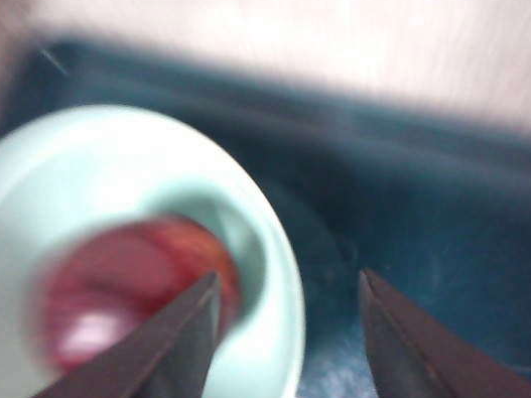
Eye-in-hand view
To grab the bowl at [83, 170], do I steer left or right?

left

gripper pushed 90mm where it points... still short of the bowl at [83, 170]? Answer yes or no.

no

